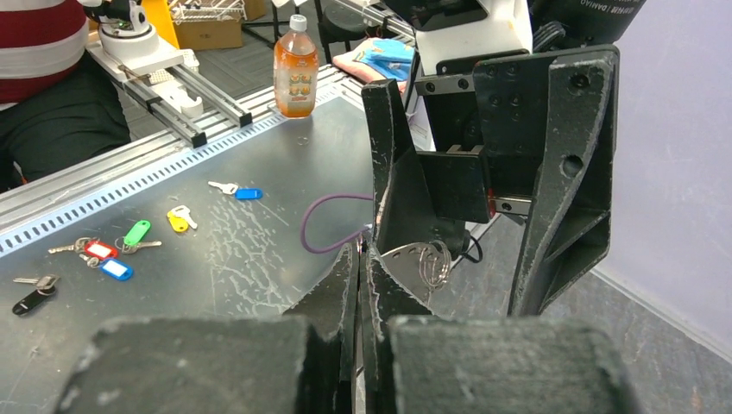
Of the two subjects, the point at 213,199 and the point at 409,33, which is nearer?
the point at 213,199

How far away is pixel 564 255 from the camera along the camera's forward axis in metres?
0.184

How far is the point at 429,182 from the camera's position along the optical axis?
23.6 centimetres

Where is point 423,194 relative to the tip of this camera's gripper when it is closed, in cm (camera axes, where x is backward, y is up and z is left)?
(-8.6, 2.5, -3.9)

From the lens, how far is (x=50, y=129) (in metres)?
0.683

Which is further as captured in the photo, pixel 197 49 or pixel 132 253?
pixel 197 49

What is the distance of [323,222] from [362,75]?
18.84 inches

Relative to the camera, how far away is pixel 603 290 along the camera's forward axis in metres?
0.630

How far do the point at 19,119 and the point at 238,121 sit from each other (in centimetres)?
39.0

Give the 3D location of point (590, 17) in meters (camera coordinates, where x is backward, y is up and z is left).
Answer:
(-0.195, 0.101, -0.120)

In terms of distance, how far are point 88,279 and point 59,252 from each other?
70 mm

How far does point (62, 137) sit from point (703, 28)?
1.012 m

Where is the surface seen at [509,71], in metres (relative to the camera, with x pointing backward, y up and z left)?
(-0.170, 0.063, -0.067)

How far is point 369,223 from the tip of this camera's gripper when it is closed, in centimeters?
50.4

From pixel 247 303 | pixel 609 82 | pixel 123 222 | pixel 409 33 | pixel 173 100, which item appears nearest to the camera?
pixel 609 82

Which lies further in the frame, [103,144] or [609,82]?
[103,144]

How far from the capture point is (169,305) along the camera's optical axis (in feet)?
1.664

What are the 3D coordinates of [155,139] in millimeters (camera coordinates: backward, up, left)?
(-715, 133, 402)

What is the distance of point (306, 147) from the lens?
0.759 m

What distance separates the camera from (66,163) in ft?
2.184

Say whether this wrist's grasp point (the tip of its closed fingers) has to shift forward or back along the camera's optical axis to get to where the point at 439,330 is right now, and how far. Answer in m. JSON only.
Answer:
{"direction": "back", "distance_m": 0.117}

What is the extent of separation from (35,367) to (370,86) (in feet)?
1.712

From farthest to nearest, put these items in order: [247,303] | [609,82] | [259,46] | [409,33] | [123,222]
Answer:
[259,46], [409,33], [123,222], [247,303], [609,82]

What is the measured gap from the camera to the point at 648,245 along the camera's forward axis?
0.645 m

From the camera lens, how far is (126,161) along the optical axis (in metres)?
0.668

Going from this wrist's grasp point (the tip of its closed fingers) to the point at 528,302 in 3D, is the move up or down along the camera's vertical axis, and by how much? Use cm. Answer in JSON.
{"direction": "down", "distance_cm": 2.3}

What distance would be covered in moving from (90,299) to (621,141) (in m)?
0.819
